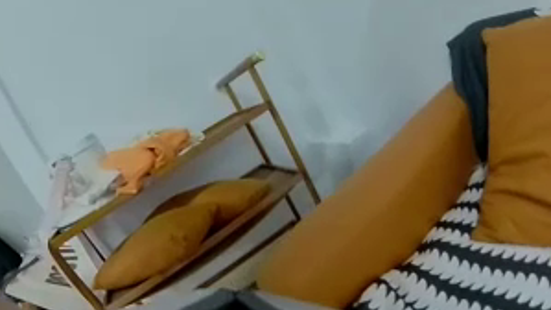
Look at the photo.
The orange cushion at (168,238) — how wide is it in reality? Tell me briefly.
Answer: The orange cushion at (168,238) is approximately 12.7 cm in width.
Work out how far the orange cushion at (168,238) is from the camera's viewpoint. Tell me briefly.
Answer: The depth of the orange cushion at (168,238) is 62.4 cm.
